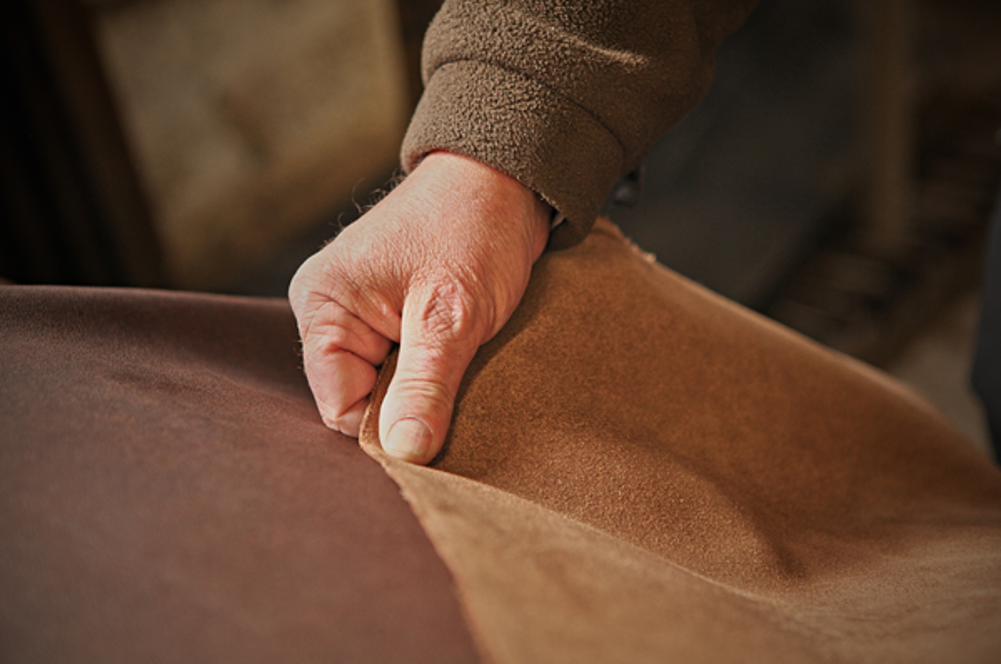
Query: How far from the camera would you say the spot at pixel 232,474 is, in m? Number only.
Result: 0.260
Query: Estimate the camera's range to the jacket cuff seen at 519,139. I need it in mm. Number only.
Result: 355
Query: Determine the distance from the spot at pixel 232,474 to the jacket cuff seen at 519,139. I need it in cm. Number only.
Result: 17.1
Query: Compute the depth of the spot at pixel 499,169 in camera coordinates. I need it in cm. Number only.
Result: 35.5
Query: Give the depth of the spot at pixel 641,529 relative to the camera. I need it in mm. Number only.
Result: 305
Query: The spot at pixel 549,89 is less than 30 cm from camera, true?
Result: No.
